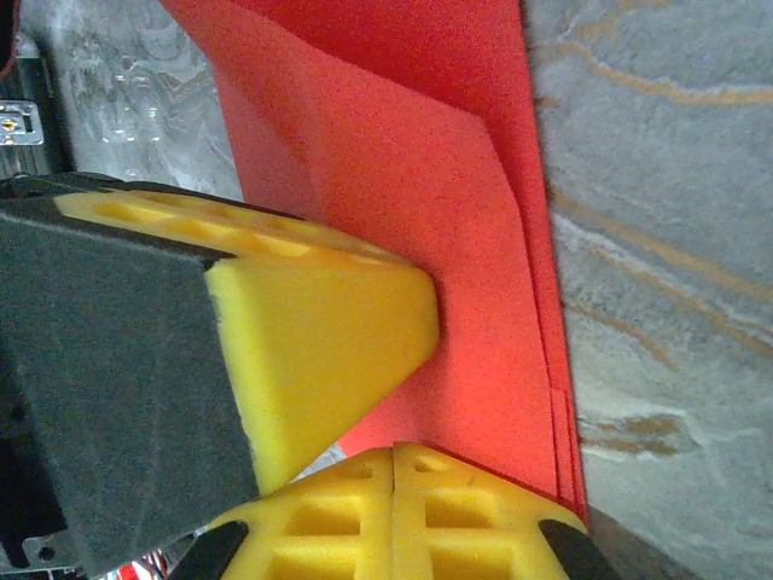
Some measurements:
Query: What lateral correction lines the TCP up with the red paper sheet at x=428, y=169 (cm)? Tell me briefly.
Result: 0.6 cm right, more or less.
Query: For the gripper to line up with the red paper sheet at x=428, y=169, what vertical move in the gripper's own frame is needed (cm)? Tell me briefly.
Result: Approximately 5.7 cm up.
Query: How far ahead of the fingertips is the red paper sheet at x=428, y=169, measured along the gripper's pointing direction (cm)? Tell me briefly.
Result: 0.9 cm in the pointing direction.
